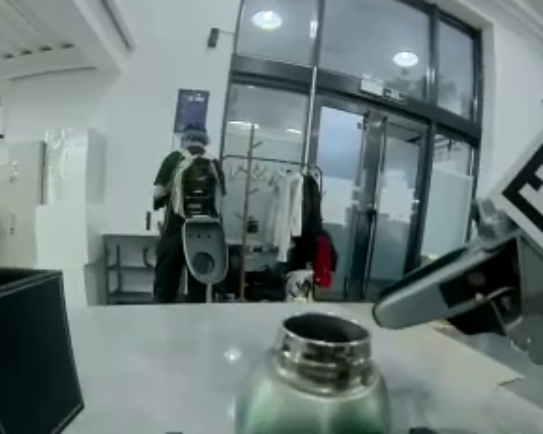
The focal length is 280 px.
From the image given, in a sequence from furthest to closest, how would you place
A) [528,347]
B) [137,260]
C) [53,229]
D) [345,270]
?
[345,270], [137,260], [53,229], [528,347]

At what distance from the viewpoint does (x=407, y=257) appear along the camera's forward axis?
3.552m

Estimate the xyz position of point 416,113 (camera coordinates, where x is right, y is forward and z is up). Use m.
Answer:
(1.820, 3.476, 1.433)

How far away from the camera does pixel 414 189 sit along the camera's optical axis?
357.0cm

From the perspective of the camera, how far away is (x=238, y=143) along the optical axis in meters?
3.179

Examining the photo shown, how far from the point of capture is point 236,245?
9.913 ft

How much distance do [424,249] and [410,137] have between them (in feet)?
5.018

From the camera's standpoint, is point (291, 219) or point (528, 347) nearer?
point (528, 347)

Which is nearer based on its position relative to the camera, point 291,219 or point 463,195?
point 291,219

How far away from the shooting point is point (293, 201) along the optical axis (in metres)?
2.720

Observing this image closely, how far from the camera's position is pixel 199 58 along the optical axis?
283.7 centimetres

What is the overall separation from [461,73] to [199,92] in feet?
12.323

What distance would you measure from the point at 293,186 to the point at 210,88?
1.277 metres

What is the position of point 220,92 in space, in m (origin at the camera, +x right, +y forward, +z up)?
(-0.512, 2.867, 1.248)

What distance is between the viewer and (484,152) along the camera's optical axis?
11.984 ft

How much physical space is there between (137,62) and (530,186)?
132.66 inches

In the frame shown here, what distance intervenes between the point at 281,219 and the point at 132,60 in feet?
7.252

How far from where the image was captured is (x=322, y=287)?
281.2cm

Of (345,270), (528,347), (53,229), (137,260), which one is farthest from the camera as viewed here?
(345,270)

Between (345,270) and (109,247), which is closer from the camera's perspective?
(109,247)

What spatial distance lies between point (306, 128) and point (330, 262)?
1563 millimetres

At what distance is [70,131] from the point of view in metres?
2.318

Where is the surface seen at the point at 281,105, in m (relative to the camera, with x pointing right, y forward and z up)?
(0.102, 3.279, 1.269)
